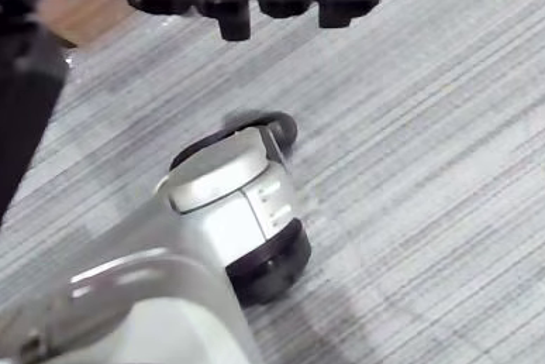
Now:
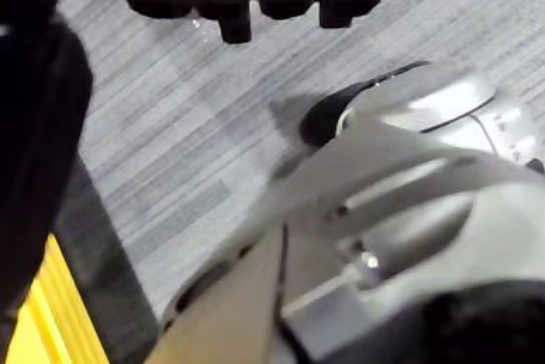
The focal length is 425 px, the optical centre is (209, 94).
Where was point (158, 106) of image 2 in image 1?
hidden
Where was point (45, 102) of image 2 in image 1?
on the gripper
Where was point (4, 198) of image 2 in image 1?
on the gripper
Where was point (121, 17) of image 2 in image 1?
out of view
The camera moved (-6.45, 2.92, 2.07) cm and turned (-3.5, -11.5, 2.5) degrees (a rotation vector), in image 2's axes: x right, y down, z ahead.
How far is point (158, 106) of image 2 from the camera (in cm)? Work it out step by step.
Same point in image 1: hidden, so can't triangulate
Depth by eye: about 70.9 cm
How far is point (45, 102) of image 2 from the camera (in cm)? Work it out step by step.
Same point in image 1: it moves with the camera, so can't triangulate
Depth by eye: about 5.2 cm
